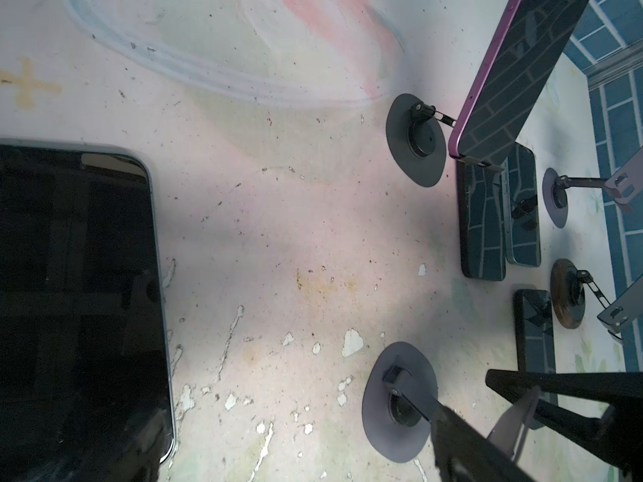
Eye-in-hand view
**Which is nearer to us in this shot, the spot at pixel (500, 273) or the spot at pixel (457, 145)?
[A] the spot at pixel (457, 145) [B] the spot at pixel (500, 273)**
[A] the spot at pixel (457, 145)

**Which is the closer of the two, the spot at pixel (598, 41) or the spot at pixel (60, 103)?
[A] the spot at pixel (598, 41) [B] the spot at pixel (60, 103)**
[B] the spot at pixel (60, 103)

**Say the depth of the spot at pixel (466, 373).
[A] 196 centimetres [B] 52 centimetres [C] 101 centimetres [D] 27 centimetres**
[D] 27 centimetres

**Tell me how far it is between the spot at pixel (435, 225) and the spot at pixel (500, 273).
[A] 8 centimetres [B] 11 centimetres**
[B] 11 centimetres

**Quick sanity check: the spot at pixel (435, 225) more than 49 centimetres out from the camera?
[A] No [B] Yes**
[A] No

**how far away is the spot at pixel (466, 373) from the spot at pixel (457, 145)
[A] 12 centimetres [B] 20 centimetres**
[B] 20 centimetres

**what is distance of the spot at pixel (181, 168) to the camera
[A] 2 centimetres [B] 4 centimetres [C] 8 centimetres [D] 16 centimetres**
[D] 16 centimetres

